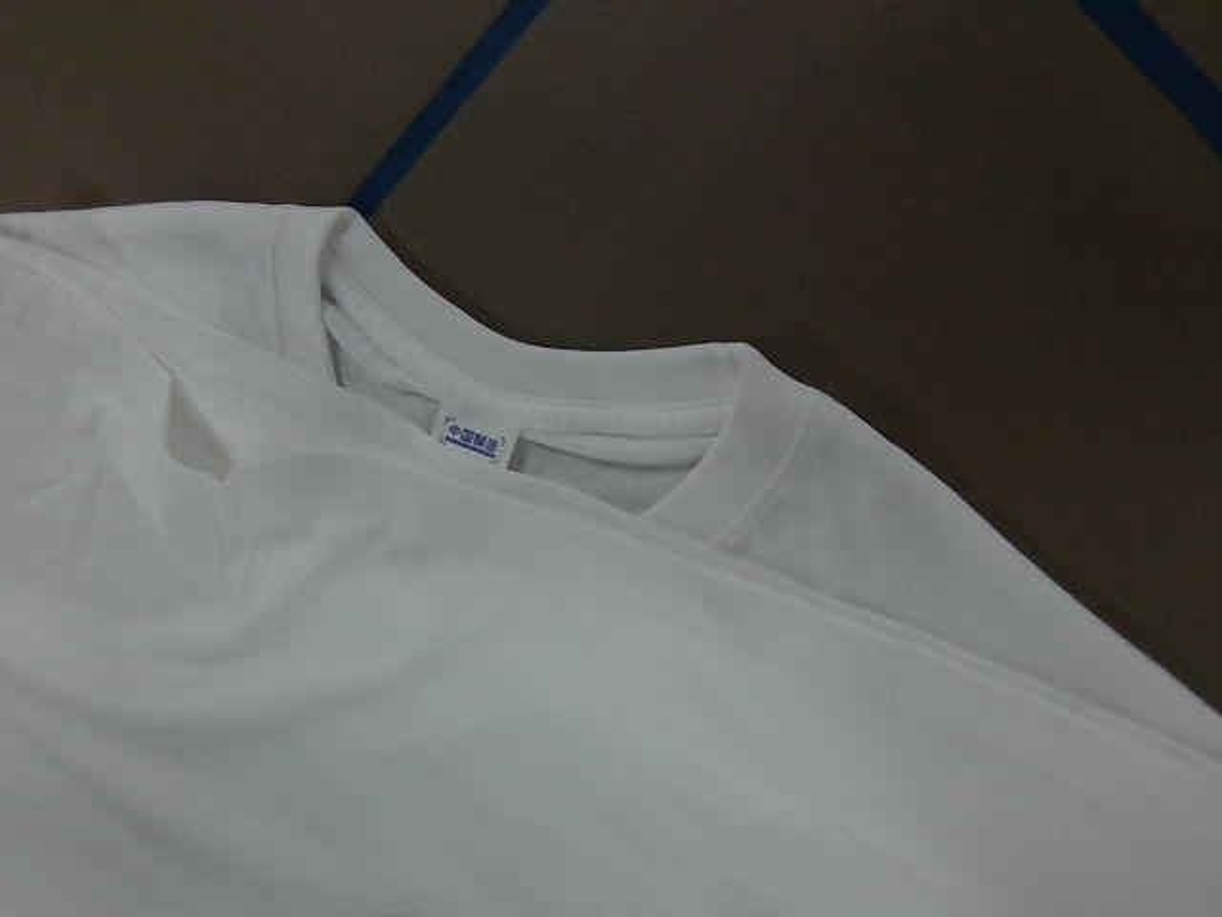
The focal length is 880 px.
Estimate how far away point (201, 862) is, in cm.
34.6
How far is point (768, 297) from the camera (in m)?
0.263
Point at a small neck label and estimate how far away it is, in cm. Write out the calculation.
Position in the image: (464, 430)
Edge pixels: (436, 421), (513, 450)
Size in pixels = sqrt((513 - 436)^2 + (450 - 421)^2) = 82 px
Physical size ≈ 2.9 cm
Distance from the camera = focal length * physical size / size in pixels = 880 * 2.9 / 82 = 31.1 cm
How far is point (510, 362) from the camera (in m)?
0.285
